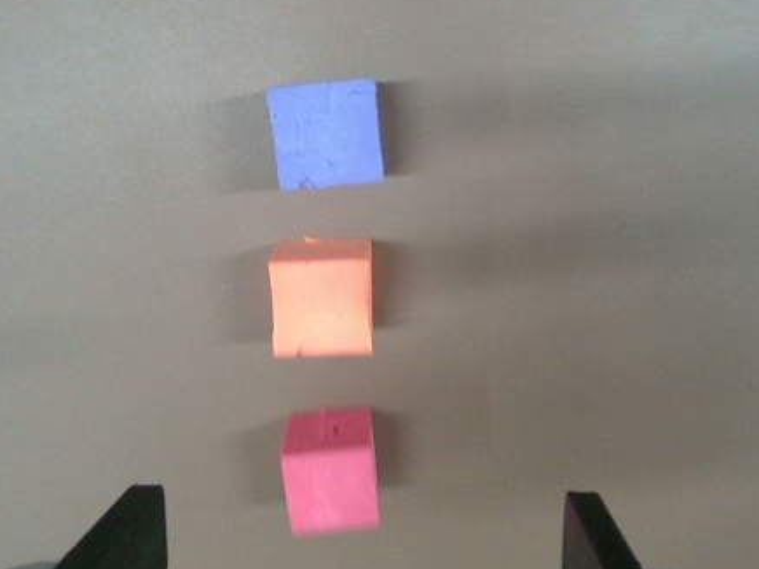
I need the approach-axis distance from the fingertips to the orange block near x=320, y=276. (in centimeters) 25.7
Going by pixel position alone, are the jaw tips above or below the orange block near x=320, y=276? below
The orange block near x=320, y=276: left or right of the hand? left
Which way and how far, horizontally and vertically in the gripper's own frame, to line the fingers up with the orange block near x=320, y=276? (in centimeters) left: 4.4, then up: 3.9
